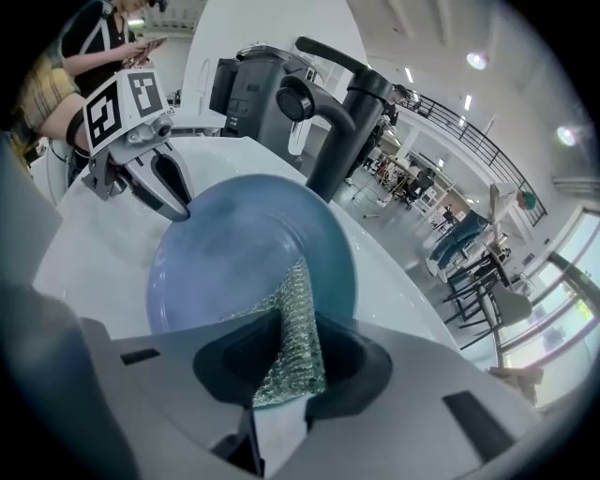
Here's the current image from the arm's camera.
- Of the spot at (254,155) and the spot at (353,190), which one is farther from the camera?
= spot at (353,190)
- Looking at this photo, what's the depth of the spot at (399,154) (feet)?
= 11.2
- Is the spot at (282,155) further away from the camera than the spot at (366,220)?
= No
- Say whether the spot at (288,138) is located less than 1.4 ft from the camera that shot this.
= No
- What depth would a depth sensor at the camera report for the spot at (416,170) (feet)?
= 8.0
